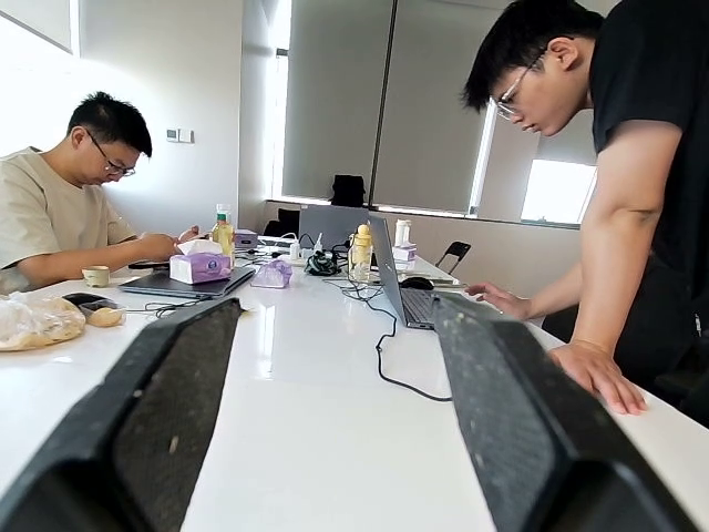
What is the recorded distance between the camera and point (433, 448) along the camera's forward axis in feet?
1.172

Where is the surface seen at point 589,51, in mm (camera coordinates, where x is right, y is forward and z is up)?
(449, 615, 431)

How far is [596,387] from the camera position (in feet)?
1.589

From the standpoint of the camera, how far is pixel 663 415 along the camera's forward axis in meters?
0.464

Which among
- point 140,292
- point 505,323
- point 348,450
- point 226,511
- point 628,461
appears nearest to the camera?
point 628,461

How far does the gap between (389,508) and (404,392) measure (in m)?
0.188

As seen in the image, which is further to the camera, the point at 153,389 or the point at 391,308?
the point at 391,308

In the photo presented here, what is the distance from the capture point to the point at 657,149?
49.7 centimetres

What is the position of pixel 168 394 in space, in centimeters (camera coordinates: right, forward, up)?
(-3.4, 6.4, -2.1)

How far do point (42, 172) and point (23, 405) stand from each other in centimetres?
78.3

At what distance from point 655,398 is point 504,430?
634 millimetres

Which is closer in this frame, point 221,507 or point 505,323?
point 505,323

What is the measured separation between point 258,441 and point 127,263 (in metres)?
0.757

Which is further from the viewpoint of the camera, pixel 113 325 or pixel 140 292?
pixel 140 292

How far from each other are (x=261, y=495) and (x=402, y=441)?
0.154 meters

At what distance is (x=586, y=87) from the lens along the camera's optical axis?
0.642 meters

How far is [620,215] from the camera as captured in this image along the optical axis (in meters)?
0.534

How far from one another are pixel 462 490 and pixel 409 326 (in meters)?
0.409

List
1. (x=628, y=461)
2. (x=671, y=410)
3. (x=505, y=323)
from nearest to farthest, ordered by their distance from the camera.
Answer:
1. (x=628, y=461)
2. (x=505, y=323)
3. (x=671, y=410)

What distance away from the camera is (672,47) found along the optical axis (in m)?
0.478

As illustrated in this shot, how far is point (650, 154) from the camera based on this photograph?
501mm

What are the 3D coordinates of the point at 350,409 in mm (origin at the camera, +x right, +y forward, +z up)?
(5, 410, -151)

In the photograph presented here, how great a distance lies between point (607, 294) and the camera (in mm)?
542
